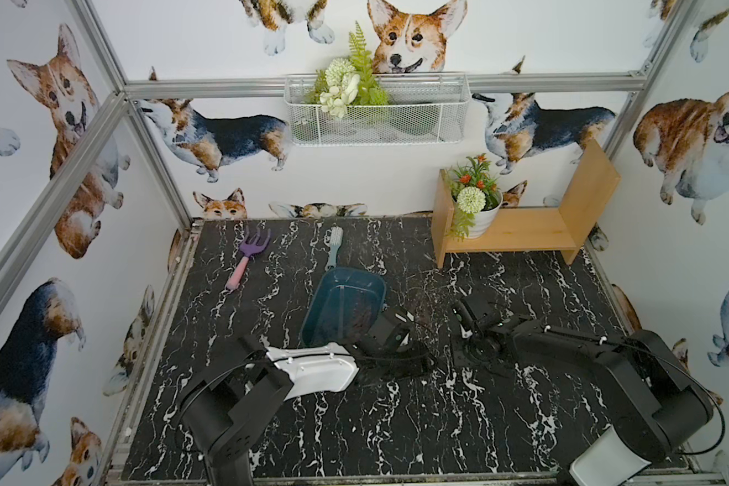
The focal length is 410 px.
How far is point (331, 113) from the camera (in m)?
0.844
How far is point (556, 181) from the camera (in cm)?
118.5
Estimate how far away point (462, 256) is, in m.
1.151
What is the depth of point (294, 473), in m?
0.802
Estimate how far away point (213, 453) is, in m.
0.459
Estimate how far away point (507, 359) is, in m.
0.689
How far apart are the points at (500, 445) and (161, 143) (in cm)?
106.9
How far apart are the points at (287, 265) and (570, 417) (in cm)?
76.4
